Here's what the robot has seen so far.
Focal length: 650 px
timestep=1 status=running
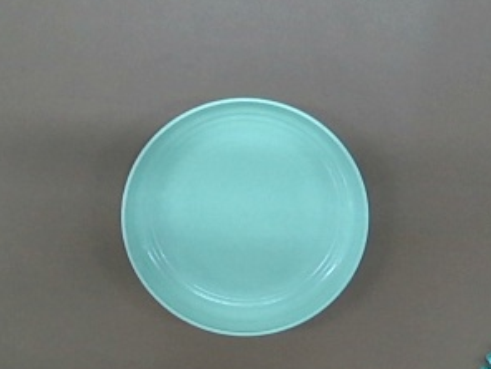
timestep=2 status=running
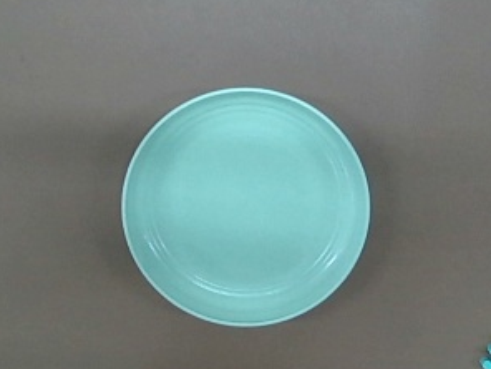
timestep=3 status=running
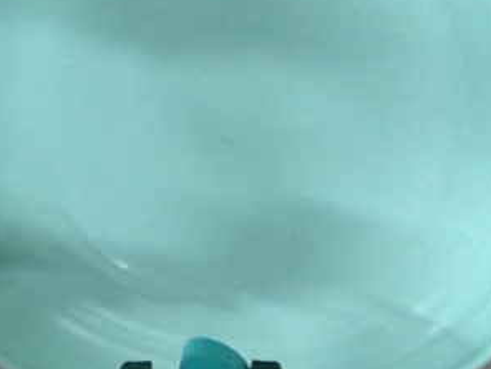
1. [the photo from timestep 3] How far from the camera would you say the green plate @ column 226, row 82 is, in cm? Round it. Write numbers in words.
eighteen centimetres
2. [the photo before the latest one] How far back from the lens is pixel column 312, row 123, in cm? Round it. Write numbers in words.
fifty-one centimetres
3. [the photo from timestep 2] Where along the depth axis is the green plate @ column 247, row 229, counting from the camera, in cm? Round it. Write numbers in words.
fifty-four centimetres
